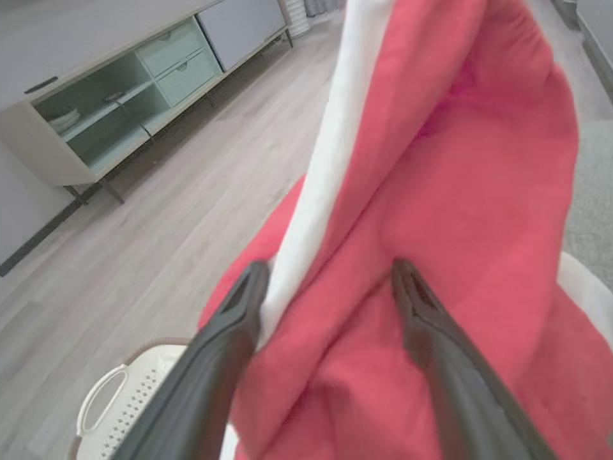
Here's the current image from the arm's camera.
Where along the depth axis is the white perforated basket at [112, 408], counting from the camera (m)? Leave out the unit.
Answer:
0.523
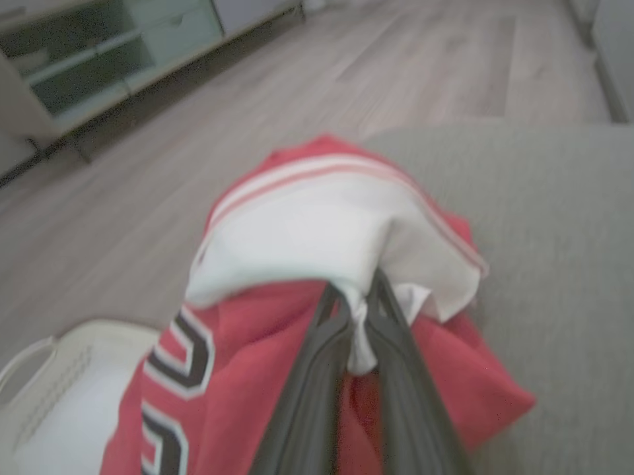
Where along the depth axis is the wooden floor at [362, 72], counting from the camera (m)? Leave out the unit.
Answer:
1.471
